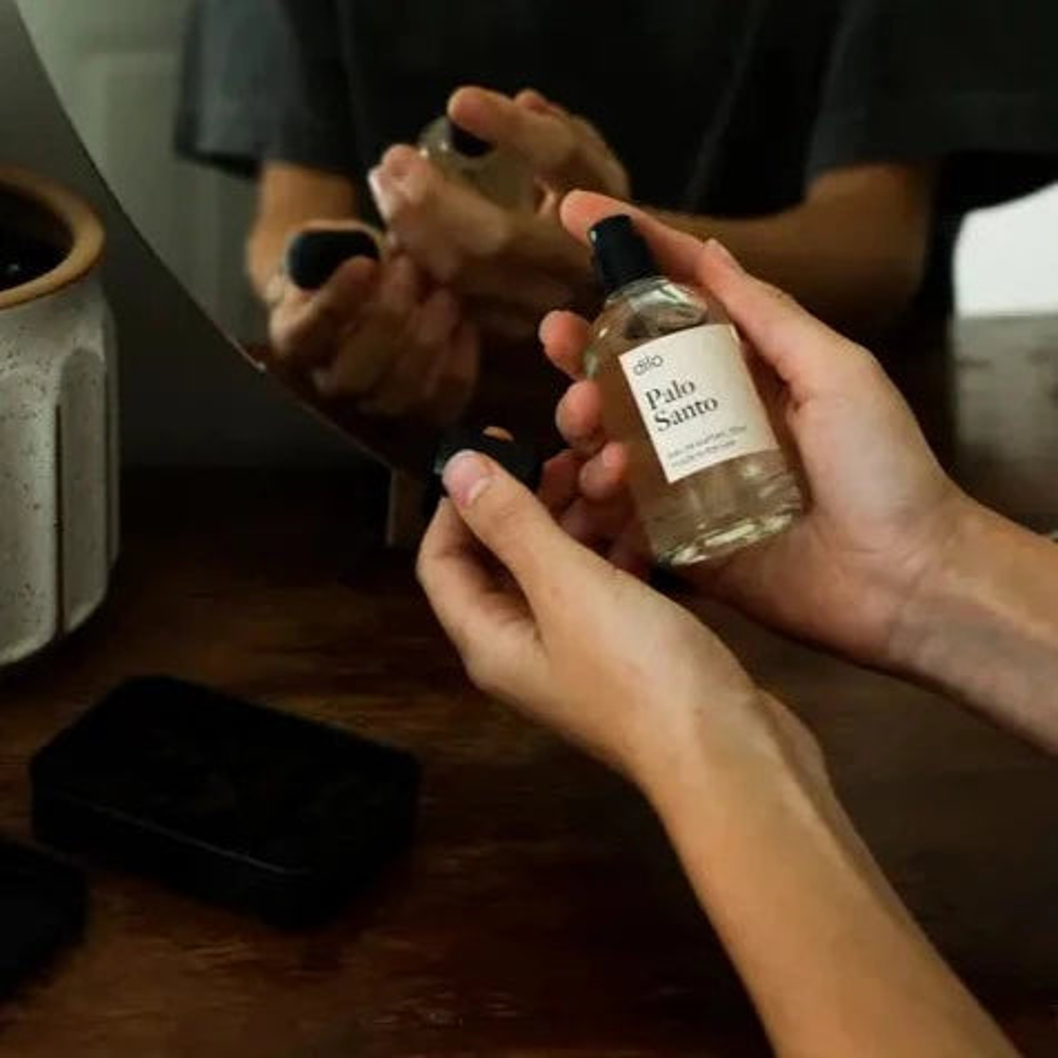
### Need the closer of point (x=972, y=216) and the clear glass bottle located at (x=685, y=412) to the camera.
clear glass bottle located at (x=685, y=412)

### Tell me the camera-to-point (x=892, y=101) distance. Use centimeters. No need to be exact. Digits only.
103

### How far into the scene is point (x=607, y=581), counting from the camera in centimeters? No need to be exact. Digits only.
87

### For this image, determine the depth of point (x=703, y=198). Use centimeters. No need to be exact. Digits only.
102

